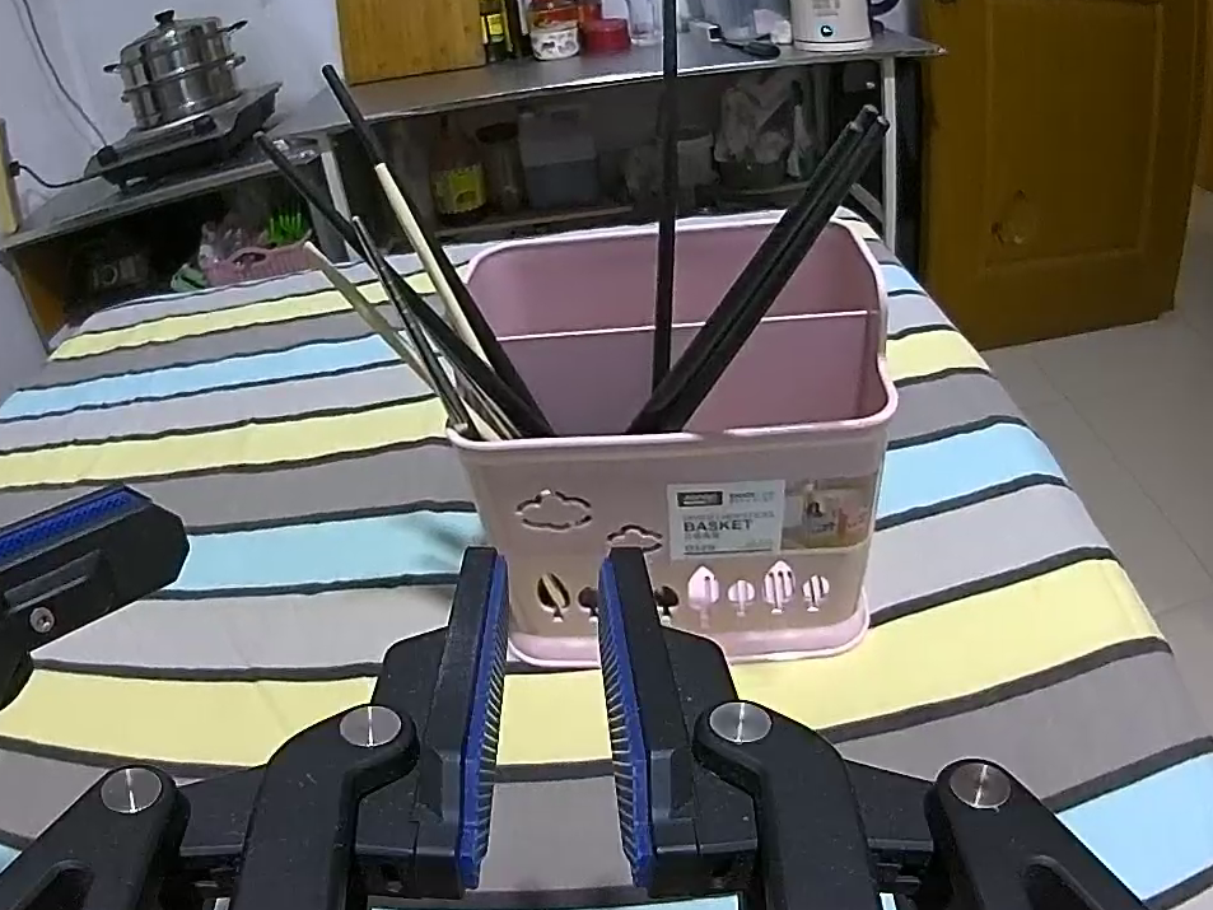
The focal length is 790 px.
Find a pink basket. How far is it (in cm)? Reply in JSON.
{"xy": [752, 513], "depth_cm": 25.1}
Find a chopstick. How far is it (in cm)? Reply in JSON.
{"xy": [667, 410], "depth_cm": 23.8}
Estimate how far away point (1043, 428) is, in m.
1.377
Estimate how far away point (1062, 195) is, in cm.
144.1
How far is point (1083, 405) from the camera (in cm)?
141.0
